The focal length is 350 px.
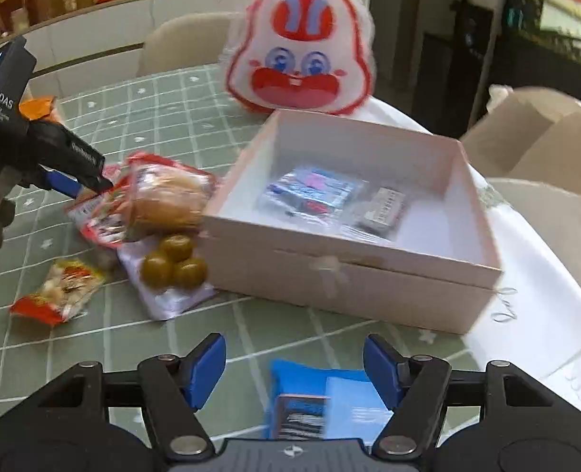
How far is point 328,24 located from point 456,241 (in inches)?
12.57

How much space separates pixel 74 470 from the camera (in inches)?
1.59

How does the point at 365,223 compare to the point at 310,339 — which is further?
the point at 365,223

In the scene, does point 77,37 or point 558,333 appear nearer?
point 558,333

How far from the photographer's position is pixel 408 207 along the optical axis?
343 millimetres

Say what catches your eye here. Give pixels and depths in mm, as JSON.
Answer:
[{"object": "rabbit bag", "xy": [300, 62], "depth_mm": 429}, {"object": "bun pack", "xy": [167, 201], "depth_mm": 273}, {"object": "blue packet", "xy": [322, 403], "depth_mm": 183}, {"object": "pink box", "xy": [350, 263], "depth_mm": 212}]

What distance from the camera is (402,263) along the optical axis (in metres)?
0.20

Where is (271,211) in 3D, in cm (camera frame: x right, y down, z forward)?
(-1.7, -2.2, 32.1)

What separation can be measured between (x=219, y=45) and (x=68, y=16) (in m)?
0.73

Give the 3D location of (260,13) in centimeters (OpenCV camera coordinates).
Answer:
(-3.9, -29.4, 40.2)

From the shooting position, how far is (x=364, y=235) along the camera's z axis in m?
0.30

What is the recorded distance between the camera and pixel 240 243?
0.734 ft

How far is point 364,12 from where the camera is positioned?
0.41m

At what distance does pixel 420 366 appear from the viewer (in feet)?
0.29

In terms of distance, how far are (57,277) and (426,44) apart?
2386 mm

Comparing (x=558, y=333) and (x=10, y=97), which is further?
(x=558, y=333)

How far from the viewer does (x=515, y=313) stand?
0.808 feet

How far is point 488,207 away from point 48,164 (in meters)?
0.42
